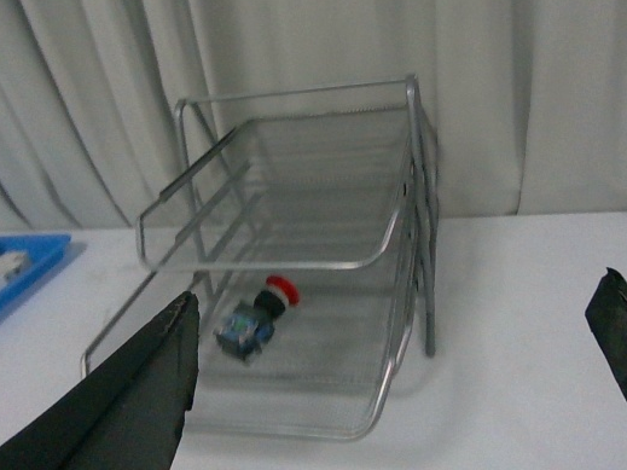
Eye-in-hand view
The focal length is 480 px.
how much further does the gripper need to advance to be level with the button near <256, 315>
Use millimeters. 228 mm
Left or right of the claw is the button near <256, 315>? Left
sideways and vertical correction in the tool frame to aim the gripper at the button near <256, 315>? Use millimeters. Left by 79 mm, then down by 236 mm
